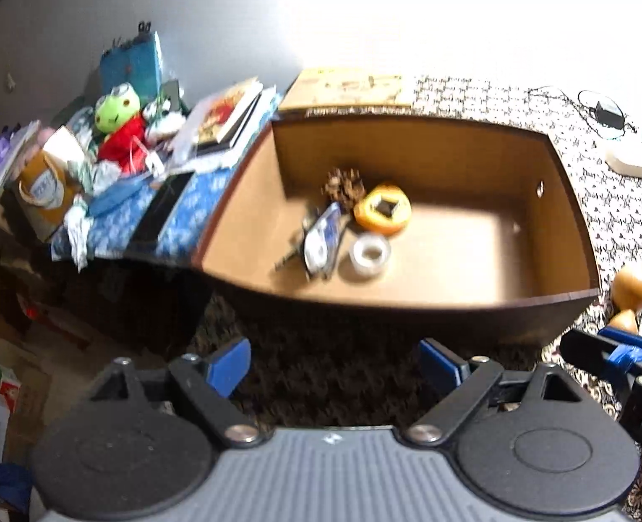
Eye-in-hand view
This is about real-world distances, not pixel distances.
[INFO] straight-line distance the point at (x=413, y=374) to the point at (x=534, y=306): 0.127 meters
[INFO] the point at (x=371, y=64) camera depth: 0.572 meters
[INFO] more distant: the point at (x=413, y=374) or the point at (x=149, y=197): the point at (x=149, y=197)
[INFO] the point at (x=429, y=147) depth value: 0.323 meters
[INFO] the point at (x=534, y=306) depth estimate: 0.161 meters
[INFO] the point at (x=376, y=64) depth estimate: 0.570 meters
